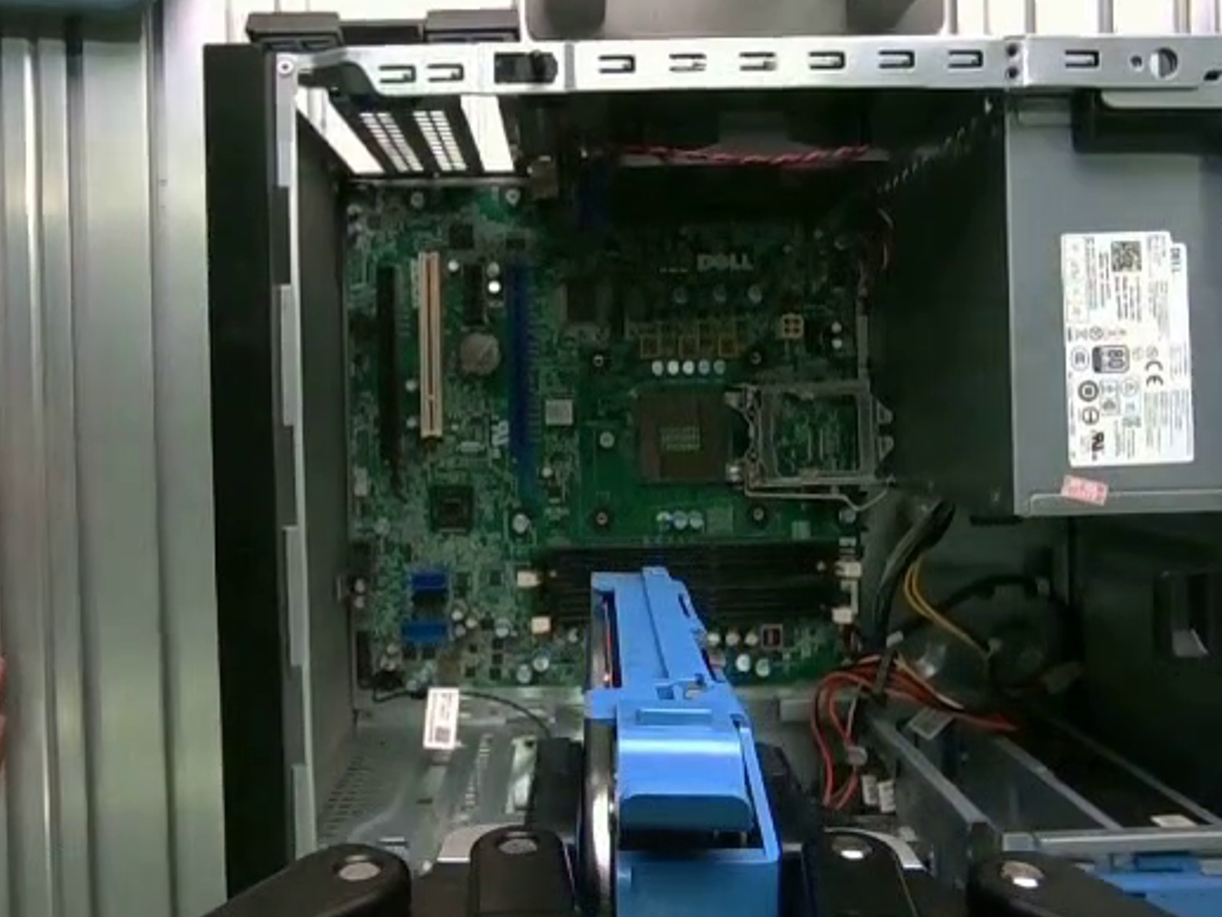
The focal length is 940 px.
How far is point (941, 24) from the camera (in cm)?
46.2
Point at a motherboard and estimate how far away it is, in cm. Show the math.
Position in the image: (589, 395)
Edges: (349, 439), (876, 434)
Apparent size = √((876 − 349)² + (439 − 434)²) = 527 px
Real size ≈ 24.6 cm
Depth = focal length × real size / apparent size = 940 × 24.6 / 527 = 43.9 cm
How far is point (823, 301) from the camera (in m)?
0.448
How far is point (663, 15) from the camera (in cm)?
45.6
